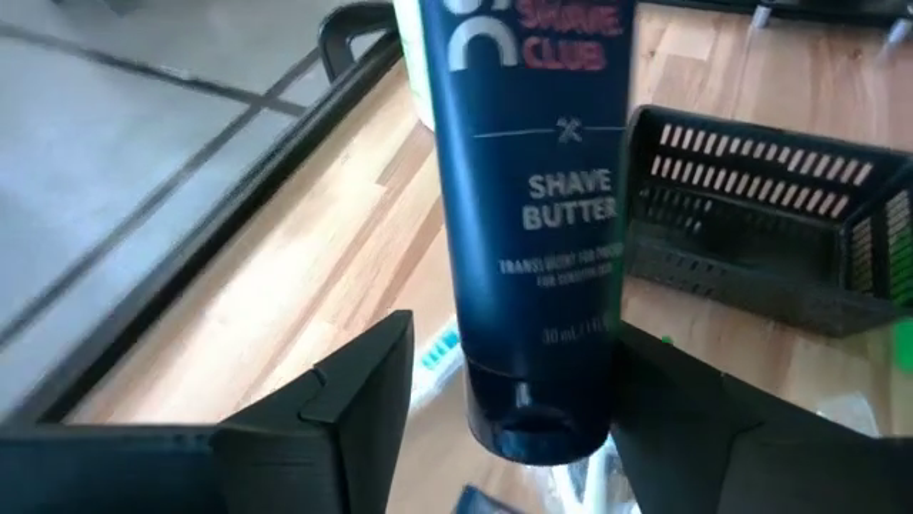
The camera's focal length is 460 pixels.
[INFO] end effector tip to the blue tube at x=528, y=56 distance: 6.7 cm
